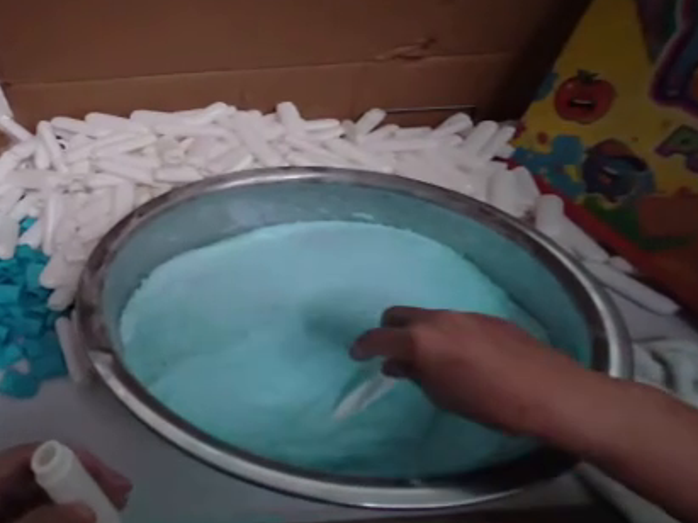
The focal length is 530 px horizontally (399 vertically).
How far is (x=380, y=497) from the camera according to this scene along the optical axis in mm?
323

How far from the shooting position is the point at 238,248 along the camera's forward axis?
1.715ft

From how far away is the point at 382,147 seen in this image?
25.66 inches

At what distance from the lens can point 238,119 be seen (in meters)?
0.613

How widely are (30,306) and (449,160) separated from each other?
1.710ft

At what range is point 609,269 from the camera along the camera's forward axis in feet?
2.119

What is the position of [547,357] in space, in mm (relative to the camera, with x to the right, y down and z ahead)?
(86, 57, 313)

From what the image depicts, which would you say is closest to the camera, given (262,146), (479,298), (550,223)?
(479,298)

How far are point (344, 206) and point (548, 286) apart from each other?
0.189m

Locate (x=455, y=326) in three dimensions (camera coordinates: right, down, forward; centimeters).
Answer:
(5.2, 4.4, 33.4)

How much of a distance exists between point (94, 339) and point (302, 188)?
28.6cm

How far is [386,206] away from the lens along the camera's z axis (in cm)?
55.5

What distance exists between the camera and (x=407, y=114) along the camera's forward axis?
71.6 centimetres

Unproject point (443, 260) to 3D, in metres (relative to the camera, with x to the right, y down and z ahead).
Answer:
(0.077, -0.004, 0.533)

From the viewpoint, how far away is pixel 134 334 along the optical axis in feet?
1.336

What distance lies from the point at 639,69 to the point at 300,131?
1.028 ft

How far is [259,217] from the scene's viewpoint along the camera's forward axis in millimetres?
604

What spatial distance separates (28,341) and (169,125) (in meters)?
0.351

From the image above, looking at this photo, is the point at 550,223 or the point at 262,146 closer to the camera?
the point at 262,146

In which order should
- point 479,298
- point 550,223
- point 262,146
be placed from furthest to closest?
point 550,223 > point 262,146 > point 479,298

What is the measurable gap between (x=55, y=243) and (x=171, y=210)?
0.124 meters

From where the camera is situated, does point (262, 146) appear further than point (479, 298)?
Yes
